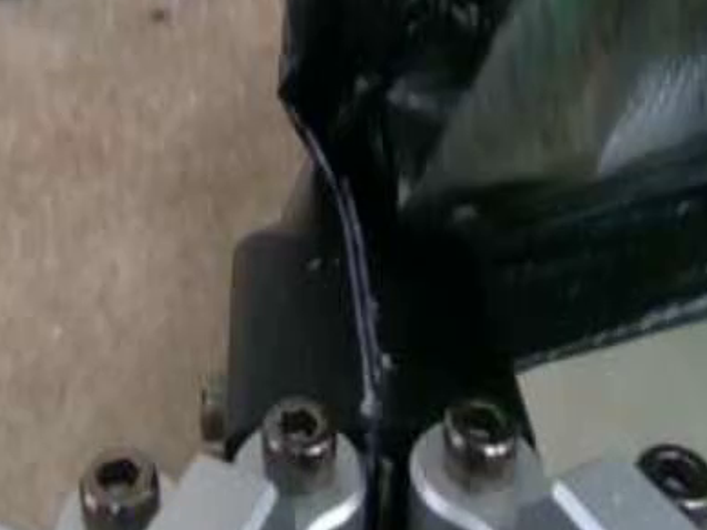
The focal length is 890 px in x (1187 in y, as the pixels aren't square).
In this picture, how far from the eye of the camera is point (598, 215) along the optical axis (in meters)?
0.131

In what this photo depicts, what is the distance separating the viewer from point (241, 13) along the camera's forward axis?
1.650 ft

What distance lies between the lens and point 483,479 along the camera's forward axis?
10.4cm

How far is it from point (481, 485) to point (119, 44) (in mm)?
428

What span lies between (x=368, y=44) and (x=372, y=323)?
3.0 centimetres

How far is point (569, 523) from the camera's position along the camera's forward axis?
3.55 inches

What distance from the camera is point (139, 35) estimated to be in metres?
0.493

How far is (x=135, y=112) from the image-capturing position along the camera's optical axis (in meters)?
0.465

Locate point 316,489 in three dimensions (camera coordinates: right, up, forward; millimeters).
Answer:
(-5, -19, 104)

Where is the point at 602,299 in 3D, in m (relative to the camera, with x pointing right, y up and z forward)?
(0.036, -0.004, 0.135)

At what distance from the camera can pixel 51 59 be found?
48.5 centimetres

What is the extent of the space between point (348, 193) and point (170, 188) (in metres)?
0.319

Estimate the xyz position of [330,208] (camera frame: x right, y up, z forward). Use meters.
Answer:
(-0.004, 0.006, 0.136)

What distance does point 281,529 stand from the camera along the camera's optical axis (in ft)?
0.310

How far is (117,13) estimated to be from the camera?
50.4cm
